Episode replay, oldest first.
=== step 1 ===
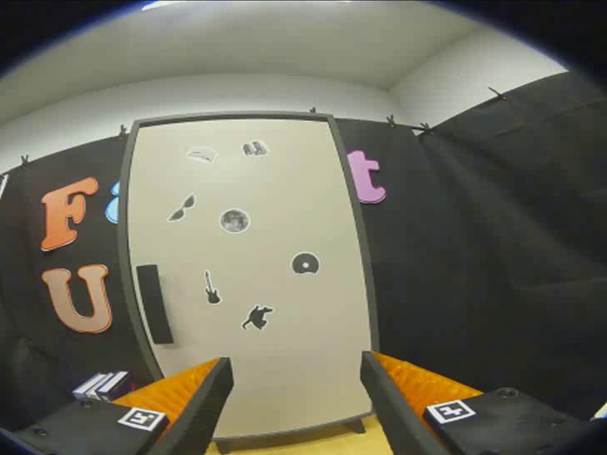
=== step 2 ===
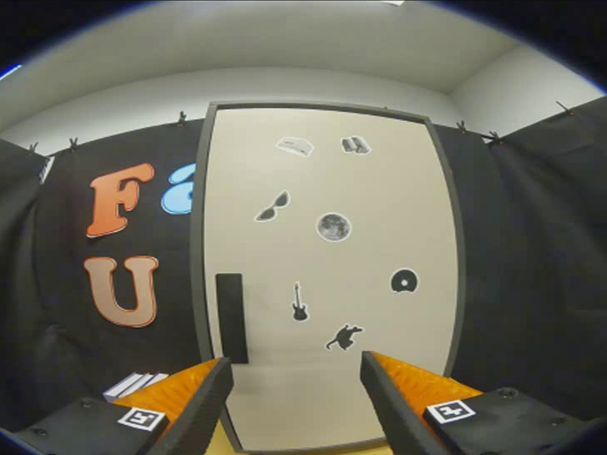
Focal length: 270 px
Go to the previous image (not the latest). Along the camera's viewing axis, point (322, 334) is 16.5 inches out.
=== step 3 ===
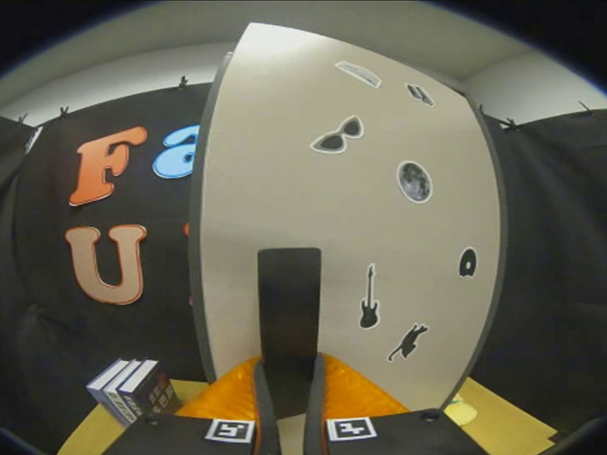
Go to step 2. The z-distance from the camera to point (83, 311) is 28.4 inches.
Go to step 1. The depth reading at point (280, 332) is 15.7 inches.
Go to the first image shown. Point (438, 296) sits 42.3 inches from the camera.
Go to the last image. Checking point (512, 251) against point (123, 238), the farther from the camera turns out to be point (512, 251).
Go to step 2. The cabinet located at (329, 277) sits 13.5 inches from the camera.
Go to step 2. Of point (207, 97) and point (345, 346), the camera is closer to point (345, 346).
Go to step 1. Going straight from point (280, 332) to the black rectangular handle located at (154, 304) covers 7.9 inches.
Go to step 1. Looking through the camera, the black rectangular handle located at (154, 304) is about 13.2 inches away.
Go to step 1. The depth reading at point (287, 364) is 15.6 inches.
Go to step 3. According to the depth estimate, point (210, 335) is 6.3 inches from the camera.
